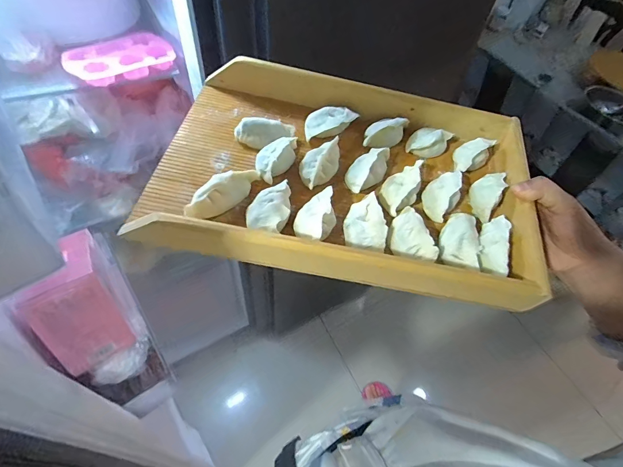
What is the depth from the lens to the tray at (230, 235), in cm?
34.2
